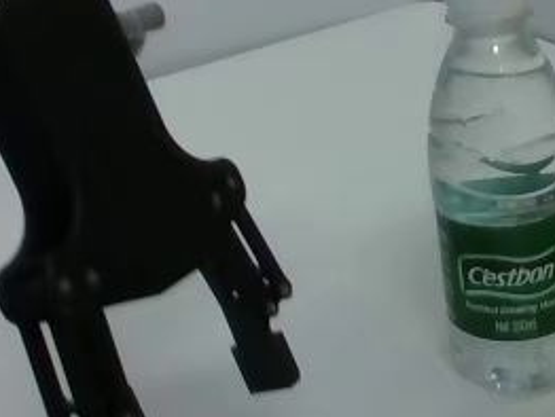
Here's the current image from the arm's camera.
**Who's closer to the camera, pixel <151, 210> or pixel <498, 369>?
1: pixel <498, 369> 2: pixel <151, 210>**
2: pixel <151, 210>

**What is the distance between the camera and pixel <331, 113>?
1: 0.860 m 2: 1.243 m**
1: 0.860 m

**need distance pixel <339, 132> to pixel <176, 373>
1: 0.744 m 2: 0.453 m 3: 1.222 m 4: 0.276 m**
4: 0.276 m

**How far does the camera sit from pixel <331, 337>?
1: 0.602 m 2: 2.601 m 3: 1.251 m 4: 0.290 m**
1: 0.602 m

**Which of these is closer to the viewer: pixel <176, 373> or pixel <337, 79>?
1: pixel <176, 373> 2: pixel <337, 79>**
1: pixel <176, 373>

**What's the range from the camera to pixel <339, 132>?
1: 0.827 m 2: 1.800 m**
1: 0.827 m

**Distance, pixel <331, 113> to pixel <337, 79>?
1: 0.065 m 2: 0.014 m 3: 0.039 m 4: 0.023 m**
1: 0.065 m

**dist pixel <331, 337> to pixel <498, 369>?
1: 0.100 m 2: 0.048 m**
1: 0.100 m

